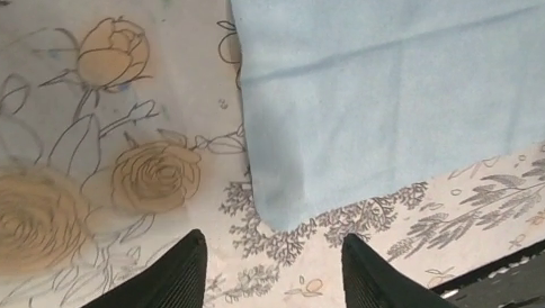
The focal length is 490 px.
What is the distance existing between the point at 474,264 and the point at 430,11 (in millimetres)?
146

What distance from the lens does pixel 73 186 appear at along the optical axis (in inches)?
5.36

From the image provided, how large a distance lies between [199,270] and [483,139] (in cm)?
12.6

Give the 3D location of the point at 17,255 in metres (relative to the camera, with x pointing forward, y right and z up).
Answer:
(0.141, -0.075, -0.030)

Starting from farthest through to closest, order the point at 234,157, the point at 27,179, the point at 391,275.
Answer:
the point at 234,157 > the point at 27,179 > the point at 391,275

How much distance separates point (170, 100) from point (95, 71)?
0.82 inches

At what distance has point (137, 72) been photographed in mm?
126

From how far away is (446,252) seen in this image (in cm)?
22.5

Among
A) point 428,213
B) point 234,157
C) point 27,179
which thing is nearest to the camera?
point 27,179

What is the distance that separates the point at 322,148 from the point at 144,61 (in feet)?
0.21

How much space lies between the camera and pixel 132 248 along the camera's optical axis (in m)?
0.15

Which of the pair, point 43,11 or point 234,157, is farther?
point 234,157

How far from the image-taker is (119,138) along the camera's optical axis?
134 millimetres

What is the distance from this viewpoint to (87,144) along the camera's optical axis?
0.431ft

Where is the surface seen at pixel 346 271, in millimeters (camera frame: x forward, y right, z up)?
(136, 21, -34)

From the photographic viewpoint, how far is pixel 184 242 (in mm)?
135

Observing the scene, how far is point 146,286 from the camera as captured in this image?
99mm

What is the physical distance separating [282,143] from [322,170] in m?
0.02

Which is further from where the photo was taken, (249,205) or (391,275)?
(249,205)

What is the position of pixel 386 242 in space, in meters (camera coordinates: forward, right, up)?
(0.204, 0.049, -0.038)

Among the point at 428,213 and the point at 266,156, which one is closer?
the point at 266,156

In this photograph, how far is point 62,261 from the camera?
0.15 meters
